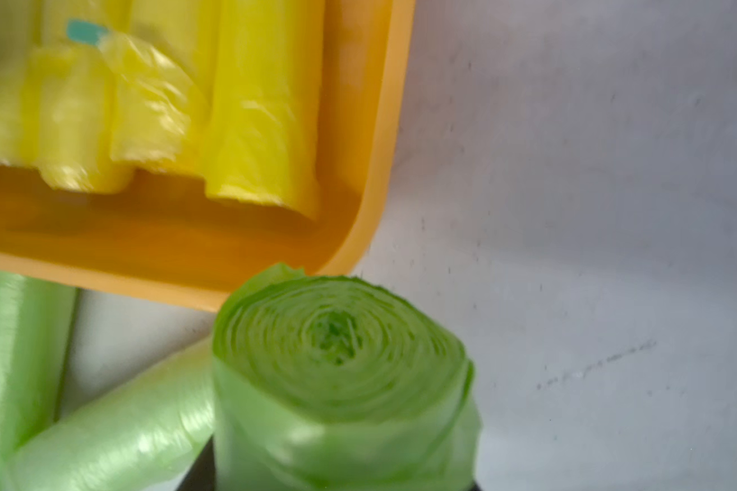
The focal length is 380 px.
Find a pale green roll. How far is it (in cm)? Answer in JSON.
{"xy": [128, 442], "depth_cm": 17.9}
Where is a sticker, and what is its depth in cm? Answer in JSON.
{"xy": [83, 31], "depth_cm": 18.7}
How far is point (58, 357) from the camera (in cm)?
22.9
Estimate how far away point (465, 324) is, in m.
0.190
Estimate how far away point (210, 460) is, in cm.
7.5
